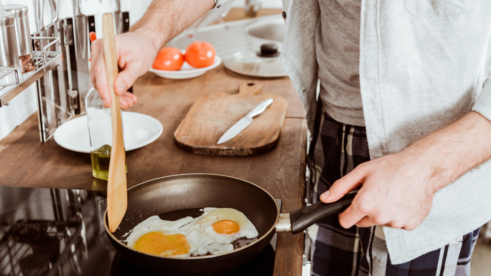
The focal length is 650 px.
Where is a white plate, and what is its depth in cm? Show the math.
Location: (131, 130)
Edges: (54, 135), (163, 127)
Size in pixels = √((163 − 54)² + (135 − 127)²) = 109 px
True size ≈ 21.7 cm
Distance from the camera = focal length × true size / size in pixels = 650 × 21.7 / 109 = 129.4 cm
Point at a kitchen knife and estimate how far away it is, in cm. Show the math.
Location: (244, 121)
Edges: (217, 144), (272, 99)
Size in pixels = √((272 − 217)² + (144 − 99)²) = 71 px
True size ≈ 14.5 cm
Distance from the camera = focal length × true size / size in pixels = 650 × 14.5 / 71 = 132.7 cm
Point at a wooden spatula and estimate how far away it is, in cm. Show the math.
Location: (117, 133)
Edges: (109, 12), (117, 228)
Size in pixels = √((117 − 109)² + (228 − 12)²) = 216 px
True size ≈ 30.6 cm
Distance from the camera = focal length × true size / size in pixels = 650 × 30.6 / 216 = 92.1 cm
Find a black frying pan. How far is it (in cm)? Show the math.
Location: (212, 197)
Edges: (104, 225), (350, 203)
Size in pixels = √((350 − 104)² + (225 − 203)²) = 247 px
True size ≈ 38.6 cm
Distance from the camera = focal length × true size / size in pixels = 650 × 38.6 / 247 = 101.6 cm
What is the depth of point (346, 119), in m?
1.18
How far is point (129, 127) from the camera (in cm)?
132.3
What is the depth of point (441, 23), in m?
0.96
